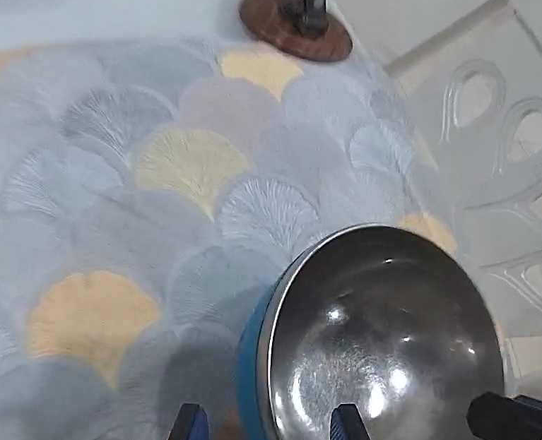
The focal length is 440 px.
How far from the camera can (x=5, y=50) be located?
0.666 ft

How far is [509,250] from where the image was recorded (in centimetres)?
32.9

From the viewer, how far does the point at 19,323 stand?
0.154 m

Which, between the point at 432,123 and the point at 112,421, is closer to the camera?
the point at 112,421

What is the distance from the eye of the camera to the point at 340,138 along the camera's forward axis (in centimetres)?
26.6

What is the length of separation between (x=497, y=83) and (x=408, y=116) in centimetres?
10.8

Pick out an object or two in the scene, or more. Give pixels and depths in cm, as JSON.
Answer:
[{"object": "patterned tablecloth", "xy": [2, 286], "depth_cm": 15.7}]

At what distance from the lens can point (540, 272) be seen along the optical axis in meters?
0.318

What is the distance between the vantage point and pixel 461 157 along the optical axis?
36.0 cm

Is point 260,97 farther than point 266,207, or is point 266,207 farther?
point 260,97

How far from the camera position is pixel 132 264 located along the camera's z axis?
18.4cm

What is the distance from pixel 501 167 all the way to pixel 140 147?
0.289m

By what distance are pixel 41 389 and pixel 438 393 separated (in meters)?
0.163

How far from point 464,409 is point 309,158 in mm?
158

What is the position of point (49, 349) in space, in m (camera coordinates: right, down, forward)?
(-0.091, 0.049, 0.154)

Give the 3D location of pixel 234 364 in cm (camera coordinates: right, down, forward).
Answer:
(-1.6, 6.3, 18.2)

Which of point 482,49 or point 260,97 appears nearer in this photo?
point 260,97

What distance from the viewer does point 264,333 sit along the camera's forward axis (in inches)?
5.00
